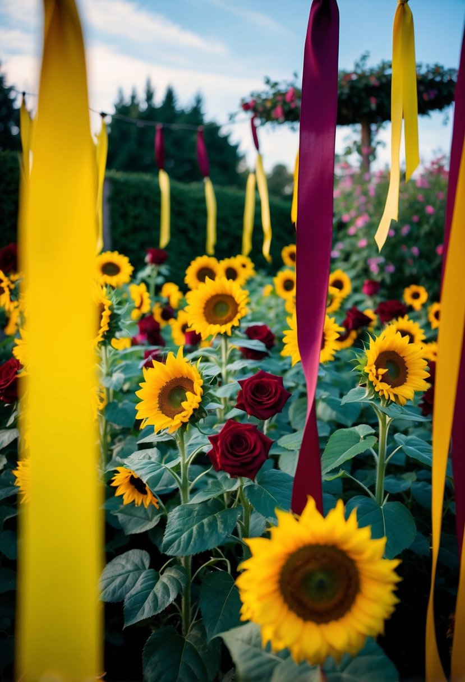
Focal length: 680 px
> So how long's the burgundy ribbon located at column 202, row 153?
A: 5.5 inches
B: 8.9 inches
B
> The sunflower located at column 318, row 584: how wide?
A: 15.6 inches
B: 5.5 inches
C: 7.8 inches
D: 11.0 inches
C
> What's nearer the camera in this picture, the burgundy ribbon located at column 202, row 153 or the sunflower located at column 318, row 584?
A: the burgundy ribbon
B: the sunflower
B
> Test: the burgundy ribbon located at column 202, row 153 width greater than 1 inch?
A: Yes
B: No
A
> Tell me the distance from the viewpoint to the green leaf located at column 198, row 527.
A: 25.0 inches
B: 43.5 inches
B
